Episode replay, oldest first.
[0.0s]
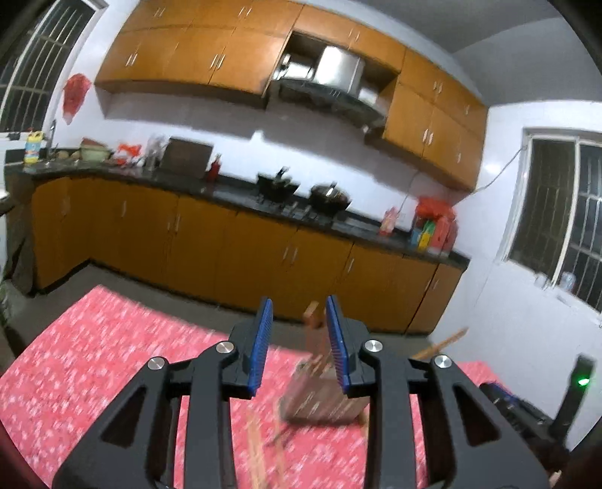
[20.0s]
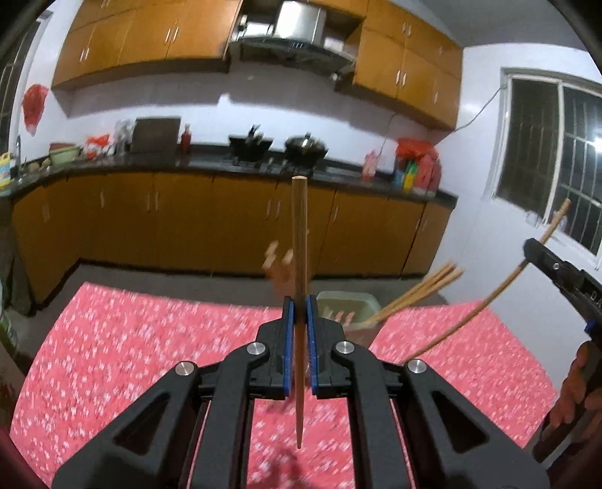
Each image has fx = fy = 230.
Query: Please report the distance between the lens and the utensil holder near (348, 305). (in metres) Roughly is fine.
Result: Estimated at 0.3m.
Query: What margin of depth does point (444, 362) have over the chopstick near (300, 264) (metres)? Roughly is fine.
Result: Close to 0.3m.
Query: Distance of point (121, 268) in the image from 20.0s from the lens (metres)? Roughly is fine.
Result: It's 1.3m away.
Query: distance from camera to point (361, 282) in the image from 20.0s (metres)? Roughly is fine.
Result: 1.8m, roughly.
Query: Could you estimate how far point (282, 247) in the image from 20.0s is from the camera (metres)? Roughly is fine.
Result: 1.5m from the camera.
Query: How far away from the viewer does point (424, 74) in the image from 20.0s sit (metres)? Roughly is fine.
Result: 1.3m or so.
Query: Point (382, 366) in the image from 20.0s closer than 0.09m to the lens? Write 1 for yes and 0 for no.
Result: 1
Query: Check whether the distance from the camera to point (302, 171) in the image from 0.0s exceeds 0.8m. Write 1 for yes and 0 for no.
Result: 1
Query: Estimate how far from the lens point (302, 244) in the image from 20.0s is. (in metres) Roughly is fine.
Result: Roughly 0.1m.
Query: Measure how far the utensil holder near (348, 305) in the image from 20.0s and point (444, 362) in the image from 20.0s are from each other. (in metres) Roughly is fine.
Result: approx 0.3m
